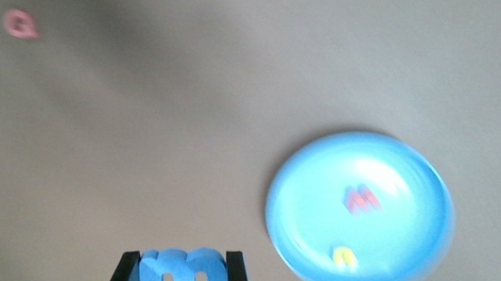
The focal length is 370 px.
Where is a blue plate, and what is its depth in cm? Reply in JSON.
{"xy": [359, 208], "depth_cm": 42.7}
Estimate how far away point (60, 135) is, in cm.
47.8
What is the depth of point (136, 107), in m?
0.451
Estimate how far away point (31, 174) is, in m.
0.502
